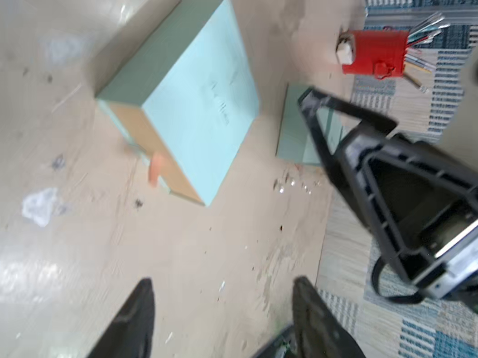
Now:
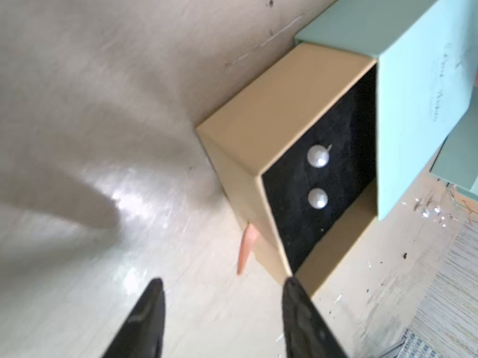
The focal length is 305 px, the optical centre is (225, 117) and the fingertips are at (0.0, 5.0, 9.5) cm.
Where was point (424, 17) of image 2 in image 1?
[171, 70]
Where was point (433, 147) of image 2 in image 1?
[237, 143]
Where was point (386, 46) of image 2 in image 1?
[146, 98]
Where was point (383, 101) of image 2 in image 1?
[161, 131]
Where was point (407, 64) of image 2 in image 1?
[175, 100]
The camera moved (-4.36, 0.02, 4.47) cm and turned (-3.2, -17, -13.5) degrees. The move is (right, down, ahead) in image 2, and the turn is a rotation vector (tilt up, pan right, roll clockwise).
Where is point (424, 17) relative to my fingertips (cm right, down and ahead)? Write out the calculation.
In image 1: (171, 70)
Lens distortion: small
With the camera's turn undone = (171, 70) rotated by (3.2, 17, 13.5) degrees = (276, 52)
Disparity in x = 276 - 424 = -148 px
Pixels from centre = 276 - 225 = 51 px
Depth = (focal length * move right - pixels from centre * move ahead) / disparity = (305 * (-4.36) - 51 * 4.47) / (-148) = (-1329.8 - 227.97) / (-148) = -1557.77 / (-148) = 10.5 cm
Right of the camera ~ 6.9 cm
Down from the camera ~ -3.3 cm
Offset = (right, down, depth) - fingertips = (6.9, -3.3, 10.5) - (0.0, 5.0, 9.5) = (6.9, -8.3, 1.0) cm
Would closing now pinch that exact spot? no
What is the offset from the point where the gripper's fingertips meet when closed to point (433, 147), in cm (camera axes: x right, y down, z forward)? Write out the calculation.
In image 1: (237, 143)
Lens distortion: small
With the camera's turn undone = (237, 143) rotated by (3.2, 17, 13.5) degrees = (326, 140)
Disparity in x = 326 - 433 = -107 px
Pixels from centre = 326 - 225 = 101 px
Depth = (focal length * move right - pixels from centre * move ahead) / disparity = (305 * (-4.36) - 101 * 4.47) / (-107) = (-1329.8 - 451.47) / (-107) = -1781.27 / (-107) = 16.6 cm
Right of the camera ~ 11.4 cm
Down from the camera ~ 1.5 cm
Offset = (right, down, depth) - fingertips = (11.4, 1.5, 16.6) - (0.0, 5.0, 9.5) = (11.4, -3.5, 7.1) cm
Would closing now pinch that exact spot? no
